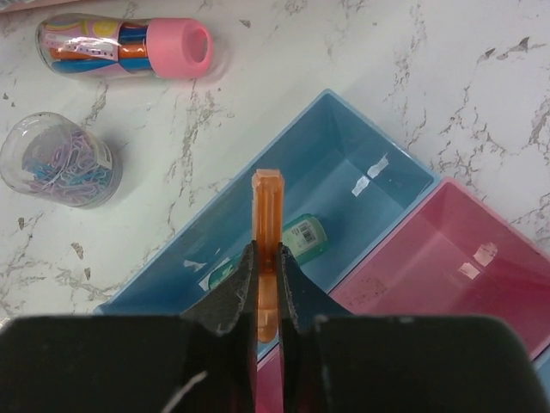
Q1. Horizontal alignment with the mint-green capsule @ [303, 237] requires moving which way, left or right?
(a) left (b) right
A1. b

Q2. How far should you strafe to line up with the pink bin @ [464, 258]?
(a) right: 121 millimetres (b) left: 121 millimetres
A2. a

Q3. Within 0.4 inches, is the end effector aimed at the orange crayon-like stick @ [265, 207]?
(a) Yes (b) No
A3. b

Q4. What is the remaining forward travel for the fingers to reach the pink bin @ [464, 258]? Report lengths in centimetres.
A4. 2.9 centimetres

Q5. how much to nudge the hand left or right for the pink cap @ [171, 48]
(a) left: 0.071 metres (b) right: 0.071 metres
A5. a

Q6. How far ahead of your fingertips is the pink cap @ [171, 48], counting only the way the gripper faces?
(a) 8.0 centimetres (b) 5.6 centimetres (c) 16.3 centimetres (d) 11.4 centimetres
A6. c

